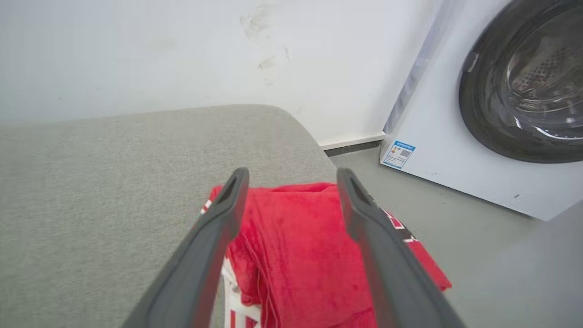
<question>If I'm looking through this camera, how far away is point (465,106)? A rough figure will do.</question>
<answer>Approx. 61 cm</answer>
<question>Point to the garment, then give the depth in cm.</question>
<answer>(295,254), 18 cm</answer>
